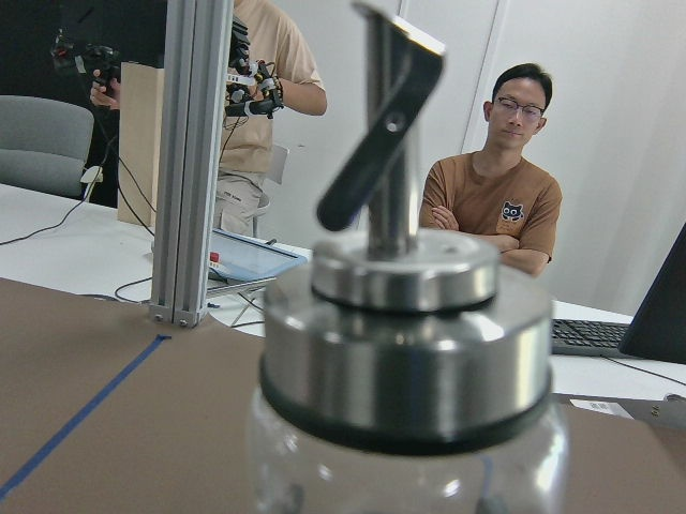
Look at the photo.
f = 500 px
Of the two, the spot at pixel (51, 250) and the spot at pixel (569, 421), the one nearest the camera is the spot at pixel (569, 421).
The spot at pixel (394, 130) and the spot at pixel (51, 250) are 106.2 centimetres apart.
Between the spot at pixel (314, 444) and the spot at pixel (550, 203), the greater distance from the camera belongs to the spot at pixel (550, 203).
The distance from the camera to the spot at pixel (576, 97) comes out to 230.5 centimetres.
